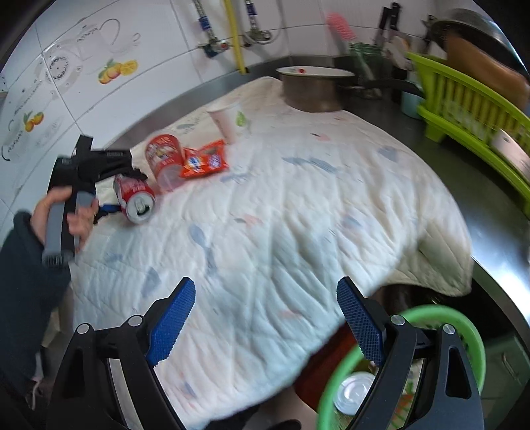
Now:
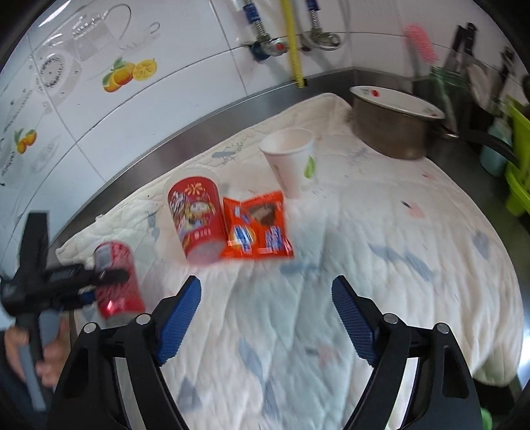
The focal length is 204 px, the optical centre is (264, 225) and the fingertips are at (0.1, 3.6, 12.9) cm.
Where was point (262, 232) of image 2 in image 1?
[207, 158]
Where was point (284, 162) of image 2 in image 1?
[221, 116]
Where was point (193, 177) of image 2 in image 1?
[162, 135]
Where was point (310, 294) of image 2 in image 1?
[239, 189]
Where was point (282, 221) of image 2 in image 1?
[222, 153]
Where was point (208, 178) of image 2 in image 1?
[173, 135]
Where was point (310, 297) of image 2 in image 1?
[239, 190]
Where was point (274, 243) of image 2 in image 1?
[215, 163]
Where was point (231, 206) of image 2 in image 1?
[188, 150]
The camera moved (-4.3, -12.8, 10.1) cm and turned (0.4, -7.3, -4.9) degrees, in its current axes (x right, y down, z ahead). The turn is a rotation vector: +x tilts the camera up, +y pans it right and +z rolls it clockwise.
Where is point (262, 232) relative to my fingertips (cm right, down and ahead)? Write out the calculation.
In image 1: (207, 158)
Lens distortion: too large to triangulate
Estimated depth ≈ 23.9 cm
Right of the camera = (x - centre x) × depth / focal length = (262 - 264) × 23.9 / 204 = -0.2 cm
Down from the camera = (y - centre y) × depth / focal length = (232 - 225) × 23.9 / 204 = 0.8 cm
From the fingertips = (right, down, depth) - fingertips = (-0.2, 0.8, 23.9) - (0.1, 3.6, 12.9) = (-0.3, -2.8, 11.0) cm
Would the fingertips close on that exact spot? no
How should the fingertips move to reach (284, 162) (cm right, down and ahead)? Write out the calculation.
In image 1: (221, 116)
Lens distortion: too large to triangulate
Estimated depth ≈ 24.1 cm
Right of the camera ≈ 2.4 cm
Down from the camera ≈ -7.7 cm
From the fingertips = (right, down, depth) - fingertips = (2.4, -7.7, 24.1) - (0.1, 3.6, 12.9) = (2.3, -11.3, 11.2) cm
Would the fingertips close on that exact spot? no
